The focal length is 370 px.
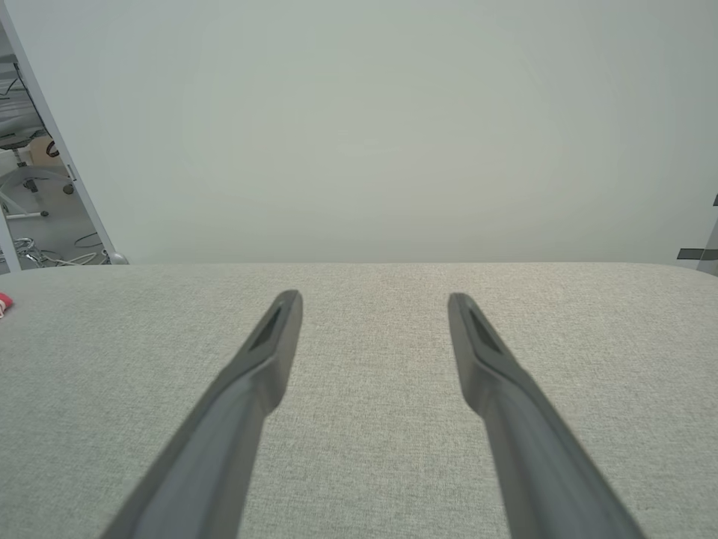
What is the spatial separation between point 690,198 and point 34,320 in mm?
904

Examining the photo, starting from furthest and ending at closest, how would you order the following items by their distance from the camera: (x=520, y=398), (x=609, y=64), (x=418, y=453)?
(x=609, y=64) > (x=418, y=453) > (x=520, y=398)

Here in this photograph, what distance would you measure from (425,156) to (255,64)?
0.308m

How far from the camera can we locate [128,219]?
2.658ft

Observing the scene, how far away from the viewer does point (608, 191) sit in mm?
559

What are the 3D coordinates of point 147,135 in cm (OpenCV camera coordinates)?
(-40.0, -25.3, 68.6)

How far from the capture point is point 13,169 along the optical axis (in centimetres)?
227.3

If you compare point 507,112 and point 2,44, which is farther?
point 2,44

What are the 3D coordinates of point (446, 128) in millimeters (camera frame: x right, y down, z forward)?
(135, -219, 564)

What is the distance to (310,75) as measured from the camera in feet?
1.863

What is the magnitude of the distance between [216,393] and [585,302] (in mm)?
392

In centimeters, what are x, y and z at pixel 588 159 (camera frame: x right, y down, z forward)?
(34.5, -16.6, 54.1)

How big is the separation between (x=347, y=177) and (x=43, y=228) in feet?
6.738

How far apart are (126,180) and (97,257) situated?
95.9cm

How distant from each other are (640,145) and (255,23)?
1.961ft

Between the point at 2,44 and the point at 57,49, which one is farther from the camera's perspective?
the point at 2,44

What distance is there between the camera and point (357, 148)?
611 millimetres

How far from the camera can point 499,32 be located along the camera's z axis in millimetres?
484

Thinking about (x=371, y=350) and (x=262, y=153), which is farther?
(x=262, y=153)

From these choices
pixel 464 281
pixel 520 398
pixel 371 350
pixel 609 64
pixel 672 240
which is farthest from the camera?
pixel 672 240

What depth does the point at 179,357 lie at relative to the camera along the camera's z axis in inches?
13.07

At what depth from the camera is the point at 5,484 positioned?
0.240m

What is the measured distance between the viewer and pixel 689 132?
49.4 centimetres
